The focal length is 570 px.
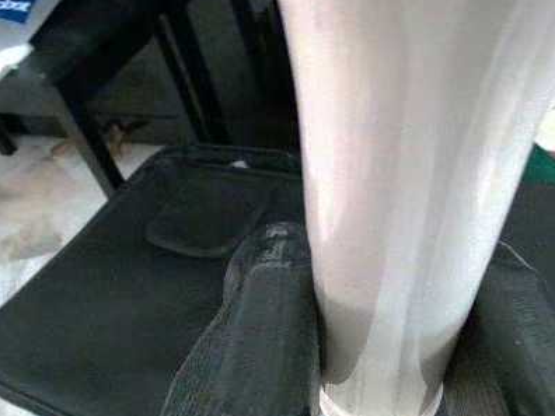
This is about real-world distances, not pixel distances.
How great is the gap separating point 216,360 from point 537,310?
1.54 inches

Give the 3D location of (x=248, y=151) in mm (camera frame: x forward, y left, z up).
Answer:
(1029, 49, 100)

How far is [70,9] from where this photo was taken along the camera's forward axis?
3.165 feet

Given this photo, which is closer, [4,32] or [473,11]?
[473,11]

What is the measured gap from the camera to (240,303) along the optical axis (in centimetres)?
7.3

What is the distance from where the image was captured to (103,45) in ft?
3.179

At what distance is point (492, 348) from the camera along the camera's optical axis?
6.4 centimetres

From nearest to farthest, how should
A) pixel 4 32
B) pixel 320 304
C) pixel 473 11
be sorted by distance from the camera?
pixel 473 11, pixel 320 304, pixel 4 32

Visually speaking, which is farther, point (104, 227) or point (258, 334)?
point (104, 227)

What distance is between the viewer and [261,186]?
0.954 metres

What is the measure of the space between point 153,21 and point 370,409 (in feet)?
3.541

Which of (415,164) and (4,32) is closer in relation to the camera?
(415,164)

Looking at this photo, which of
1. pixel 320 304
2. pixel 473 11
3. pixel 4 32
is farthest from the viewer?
pixel 4 32

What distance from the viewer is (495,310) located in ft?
0.223

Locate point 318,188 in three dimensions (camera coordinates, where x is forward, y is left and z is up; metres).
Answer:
(0.064, -0.005, 0.002)

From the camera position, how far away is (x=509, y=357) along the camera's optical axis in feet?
0.201

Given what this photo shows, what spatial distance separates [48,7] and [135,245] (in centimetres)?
41.2

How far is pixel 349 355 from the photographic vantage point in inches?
3.07

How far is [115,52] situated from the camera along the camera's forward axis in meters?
1.001

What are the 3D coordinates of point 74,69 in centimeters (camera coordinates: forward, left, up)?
(92.5, 31.6, 21.8)

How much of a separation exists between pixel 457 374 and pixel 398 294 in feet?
0.073

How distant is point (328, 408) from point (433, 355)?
0.090 ft
